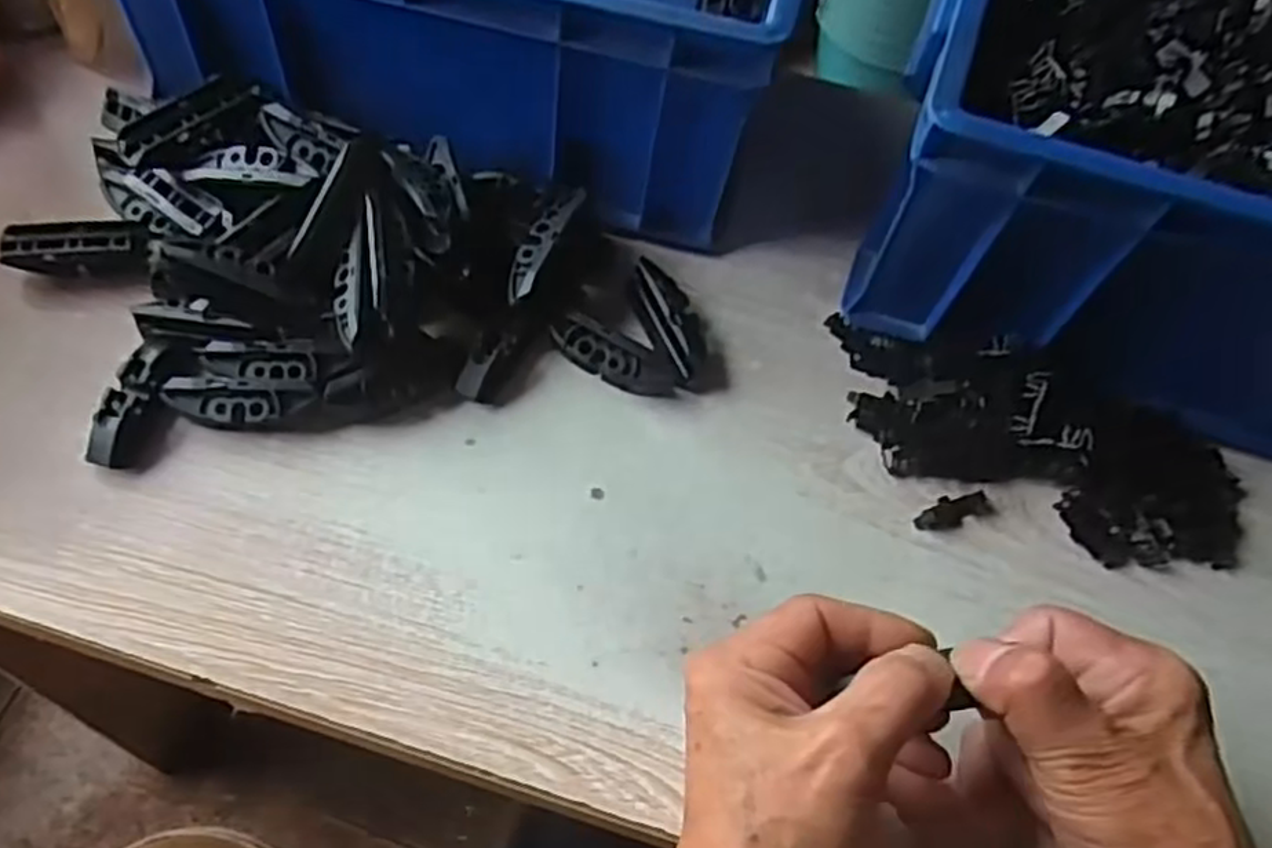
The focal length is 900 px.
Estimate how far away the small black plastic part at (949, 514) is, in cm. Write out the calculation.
Opposite edges: (913, 526), (988, 497)
Real size ≈ 3.7 cm
Apparent size = √((988 − 913)² + (526 − 497)²) = 80 px
Depth = focal length × real size / apparent size = 900 × 3.7 / 80 = 41.6 cm
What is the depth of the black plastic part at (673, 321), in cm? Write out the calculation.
Opposite edges: (636, 262), (700, 373)
Real size ≈ 6.3 cm
Apparent size = √((700 − 636)² + (373 − 262)²) = 128 px
Depth = focal length × real size / apparent size = 900 × 6.3 / 128 = 44.3 cm
